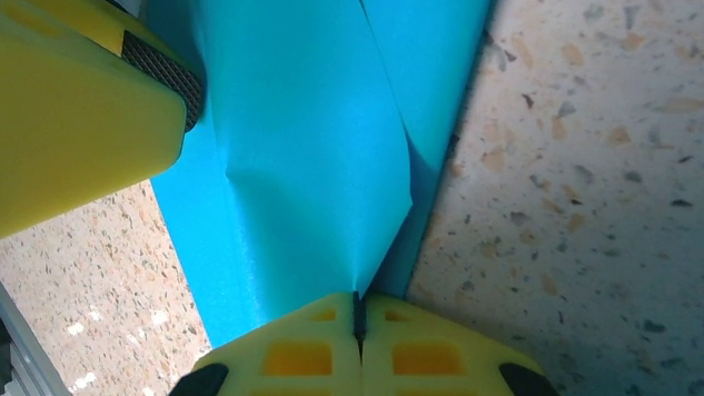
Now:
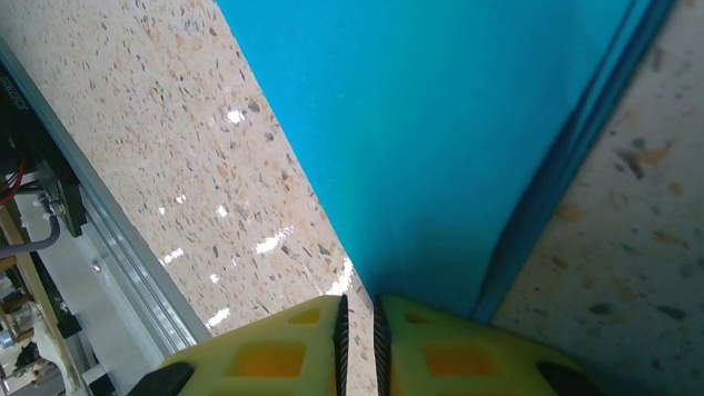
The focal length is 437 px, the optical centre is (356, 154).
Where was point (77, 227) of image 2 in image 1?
[1, 386]
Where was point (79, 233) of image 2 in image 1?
[2, 391]
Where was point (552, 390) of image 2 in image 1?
on the gripper
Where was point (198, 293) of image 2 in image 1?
out of view
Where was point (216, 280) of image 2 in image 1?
out of view
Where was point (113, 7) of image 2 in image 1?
[81, 227]
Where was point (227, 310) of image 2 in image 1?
out of view
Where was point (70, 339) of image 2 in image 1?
out of view
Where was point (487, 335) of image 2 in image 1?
on the gripper
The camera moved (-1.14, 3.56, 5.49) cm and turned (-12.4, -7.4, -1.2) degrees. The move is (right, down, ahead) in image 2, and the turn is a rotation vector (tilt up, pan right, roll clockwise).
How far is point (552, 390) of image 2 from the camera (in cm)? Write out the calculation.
In image 1: it moves with the camera, so can't triangulate
Depth by eye ~ 5.7 cm
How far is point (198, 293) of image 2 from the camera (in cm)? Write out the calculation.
In image 1: out of view, so can't triangulate
Depth by eye ~ 18.6 cm
